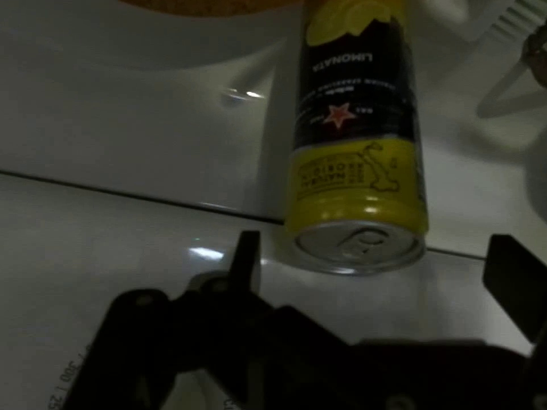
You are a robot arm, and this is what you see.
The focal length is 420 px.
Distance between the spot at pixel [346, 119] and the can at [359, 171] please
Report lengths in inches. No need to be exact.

Roughly 1 inch in a straight line.

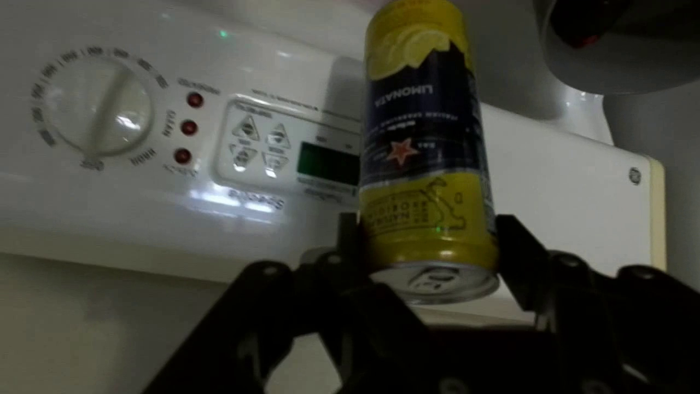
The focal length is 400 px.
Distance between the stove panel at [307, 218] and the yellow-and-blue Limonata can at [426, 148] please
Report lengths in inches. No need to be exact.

Roughly 5 inches in a straight line.

